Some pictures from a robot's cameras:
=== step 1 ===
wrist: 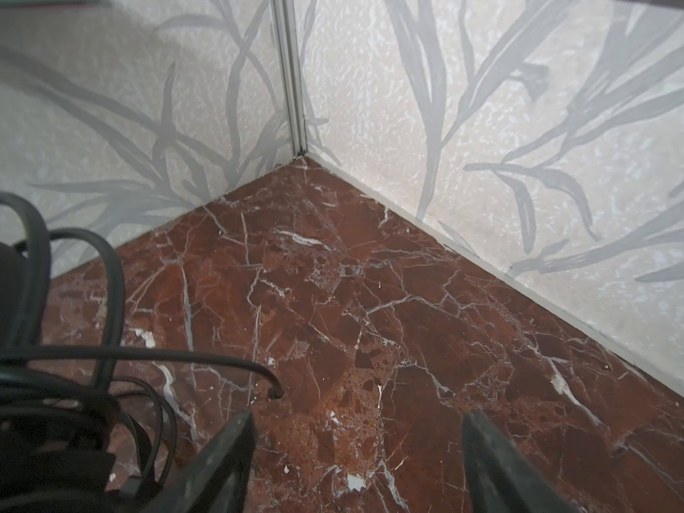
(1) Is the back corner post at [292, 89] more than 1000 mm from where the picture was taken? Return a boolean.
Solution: False
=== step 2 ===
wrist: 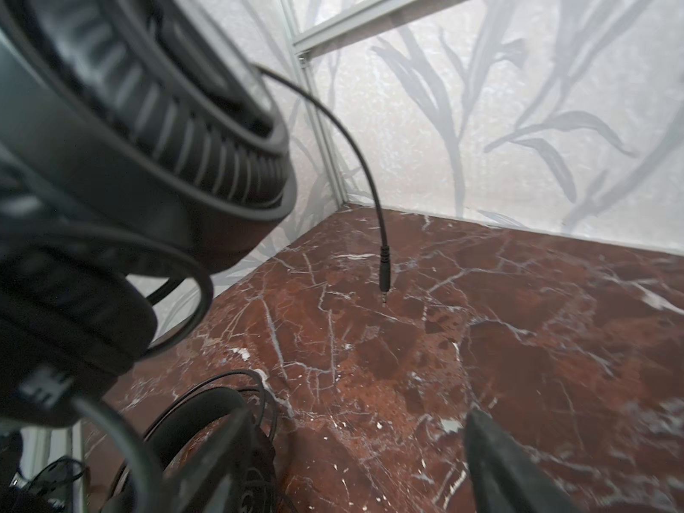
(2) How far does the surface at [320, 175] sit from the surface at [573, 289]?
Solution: 678 mm
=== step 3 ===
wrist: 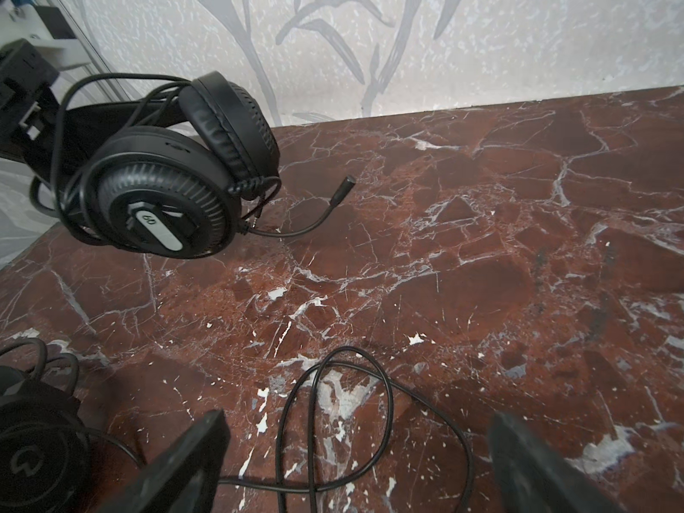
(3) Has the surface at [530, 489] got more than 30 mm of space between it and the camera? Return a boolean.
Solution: True
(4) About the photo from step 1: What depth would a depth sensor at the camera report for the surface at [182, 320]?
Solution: 452 mm
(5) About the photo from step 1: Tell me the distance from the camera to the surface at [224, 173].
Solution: 713 mm
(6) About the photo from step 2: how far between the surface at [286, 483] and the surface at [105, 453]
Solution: 298 mm
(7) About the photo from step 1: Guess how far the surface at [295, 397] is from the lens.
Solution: 377 mm
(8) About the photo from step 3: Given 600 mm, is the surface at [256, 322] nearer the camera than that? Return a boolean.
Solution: True
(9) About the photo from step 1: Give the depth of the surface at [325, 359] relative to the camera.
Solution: 408 mm
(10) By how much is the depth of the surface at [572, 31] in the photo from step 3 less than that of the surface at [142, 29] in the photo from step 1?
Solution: 96 mm
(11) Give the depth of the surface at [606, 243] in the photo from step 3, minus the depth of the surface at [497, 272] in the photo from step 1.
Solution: -256 mm
